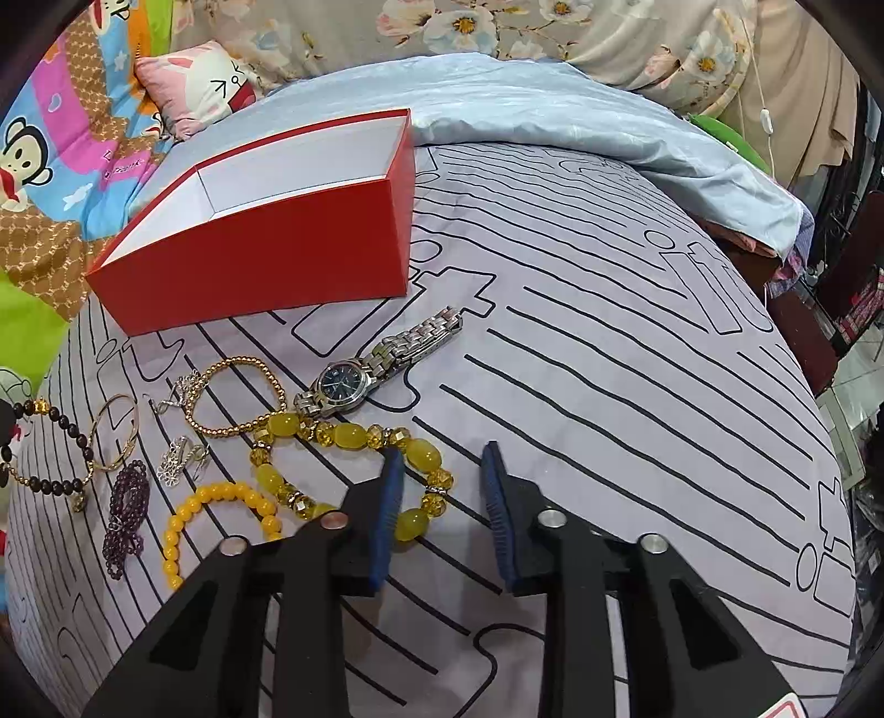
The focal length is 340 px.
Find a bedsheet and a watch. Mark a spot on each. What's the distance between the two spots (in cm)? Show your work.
Bedsheet: pixel (630, 377), depth ≈ 14.3 cm
Watch: pixel (342, 387), depth ≈ 14.3 cm
Offset across the image ≈ 13.1 cm
Depth offset = 14.3 − 14.3 = 0.0 cm
Total distance = √(offset across the image² + depth offset²) = √(13.1² + 0.0²) = 13.1 cm
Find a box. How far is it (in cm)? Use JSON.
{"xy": [296, 217], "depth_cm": 13.2}
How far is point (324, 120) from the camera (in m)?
0.354
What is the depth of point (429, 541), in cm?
11.1
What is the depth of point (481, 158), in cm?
29.6
